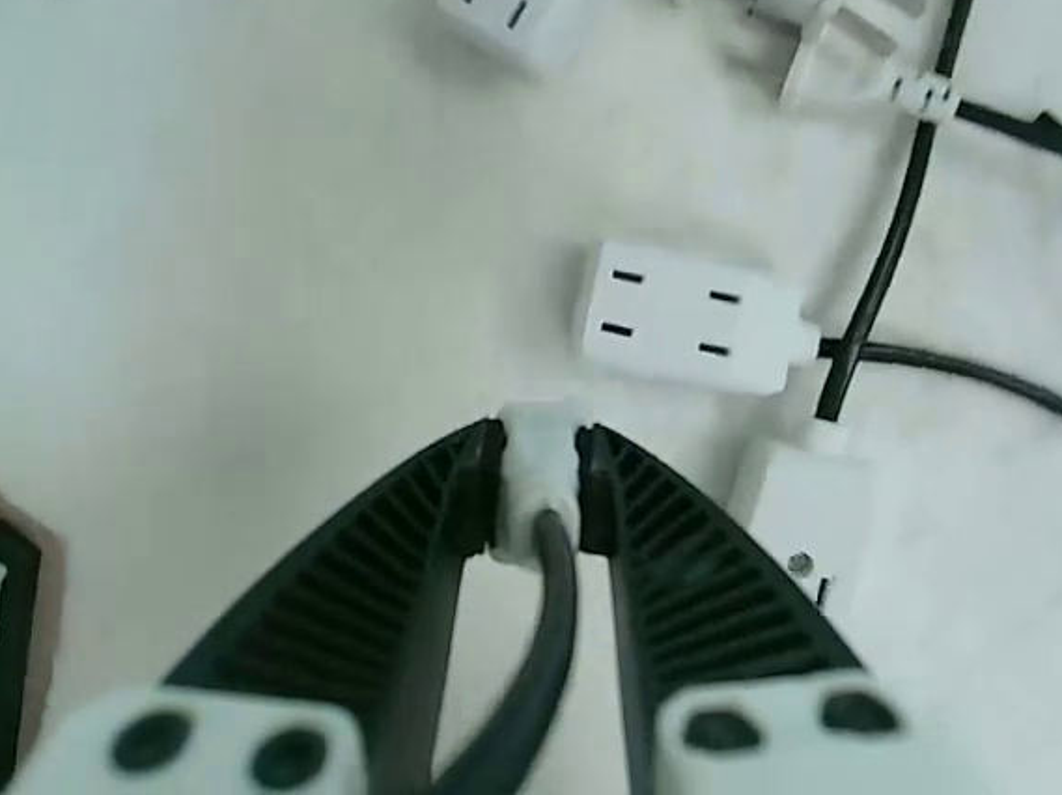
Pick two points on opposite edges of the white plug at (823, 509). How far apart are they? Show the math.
Physical size ≈ 3.5 cm
Endpoints: (757, 440), (863, 551)
Apparent size = √((863 − 757)² + (551 − 440)²) = 153 px
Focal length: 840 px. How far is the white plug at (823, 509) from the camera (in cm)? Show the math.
Depth = focal length × physical size / apparent size = 840 × 3.5 / 153 = 19.2 cm
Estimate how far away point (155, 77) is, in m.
0.204
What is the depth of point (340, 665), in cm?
8.5
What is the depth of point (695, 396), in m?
0.204
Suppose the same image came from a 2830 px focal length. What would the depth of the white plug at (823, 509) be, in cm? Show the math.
Depth = focal length × physical size / apparent size = 2830 × 3.5 / 153 = 64.7 cm
